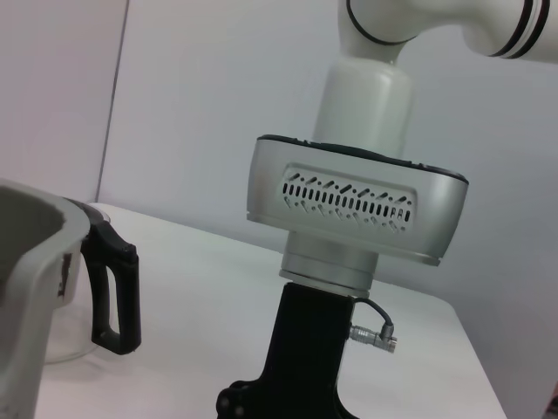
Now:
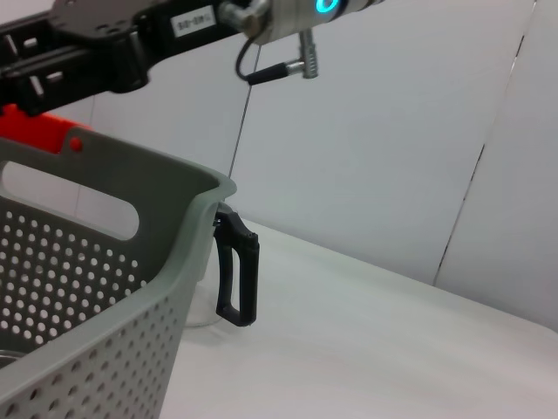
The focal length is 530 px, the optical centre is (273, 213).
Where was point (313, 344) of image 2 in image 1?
[209, 357]
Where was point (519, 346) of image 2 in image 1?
[414, 324]
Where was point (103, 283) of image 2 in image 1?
out of view
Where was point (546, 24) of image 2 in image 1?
out of view
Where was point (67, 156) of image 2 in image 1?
out of view
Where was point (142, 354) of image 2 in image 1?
out of view
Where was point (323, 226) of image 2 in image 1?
[214, 212]
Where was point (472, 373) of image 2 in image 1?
[373, 363]
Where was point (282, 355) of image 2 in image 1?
[173, 379]
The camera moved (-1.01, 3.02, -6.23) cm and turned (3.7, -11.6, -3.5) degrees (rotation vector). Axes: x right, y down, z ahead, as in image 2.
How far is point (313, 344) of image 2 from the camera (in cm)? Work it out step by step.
Match in image 1: (209, 357)
Lens distortion: small
Without the rotation = (209, 357) rotated by (-3.7, 11.6, 3.5) degrees = (307, 393)
Disparity in y = 393 - 344 = 49 px
Pixels from centre = 393 - 213 = 180 px
Depth = (focal length * move down - pixels from centre * move ahead) / disparity = (530 * 3.02 - 180 * (-6.23)) / 49 = (1600.6 - (-1121.4)) / 49 = 2722 / 49 = 55.6 cm
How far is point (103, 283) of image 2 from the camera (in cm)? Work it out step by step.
Match in image 1: out of view, so can't triangulate
Depth by eye ~ 35.4 cm
